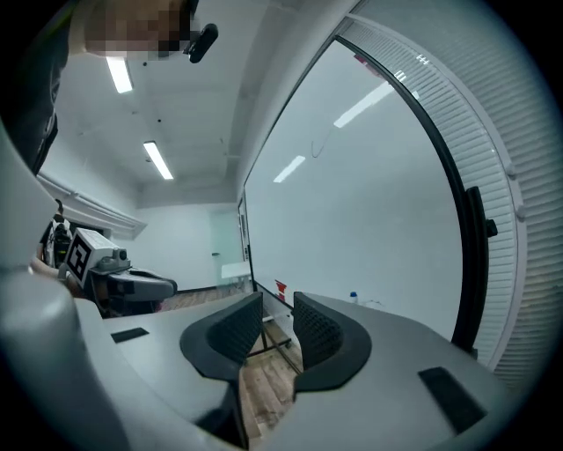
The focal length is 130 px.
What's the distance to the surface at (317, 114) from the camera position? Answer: Estimated at 0.343 m.
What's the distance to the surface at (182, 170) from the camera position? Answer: Estimated at 3.136 m.
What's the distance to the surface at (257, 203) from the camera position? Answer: Estimated at 0.905 m.
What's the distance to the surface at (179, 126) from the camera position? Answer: Estimated at 1.861 m.
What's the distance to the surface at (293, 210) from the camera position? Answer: Estimated at 0.513 m.
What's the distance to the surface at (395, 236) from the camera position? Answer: Estimated at 0.198 m.
